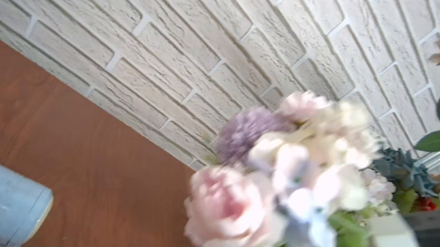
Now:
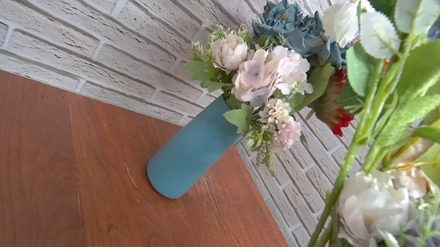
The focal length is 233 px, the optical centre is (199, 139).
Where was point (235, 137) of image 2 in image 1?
hidden
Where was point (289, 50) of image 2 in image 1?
[376, 173]
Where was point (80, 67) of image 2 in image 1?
[197, 150]
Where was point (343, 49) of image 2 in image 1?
[427, 183]
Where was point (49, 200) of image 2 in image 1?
[176, 243]
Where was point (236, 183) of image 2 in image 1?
out of view
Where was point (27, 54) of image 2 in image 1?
[170, 135]
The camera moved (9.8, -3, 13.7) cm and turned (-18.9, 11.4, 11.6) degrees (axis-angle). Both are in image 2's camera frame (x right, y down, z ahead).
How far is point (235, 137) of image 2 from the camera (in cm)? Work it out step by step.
Same point in image 1: hidden, so can't triangulate
Depth ~ 40.2 cm
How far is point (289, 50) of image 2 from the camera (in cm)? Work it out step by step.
Same point in image 1: (376, 173)
Lens distortion: small, but non-square pixels can throw off triangulation
Depth ~ 34.7 cm
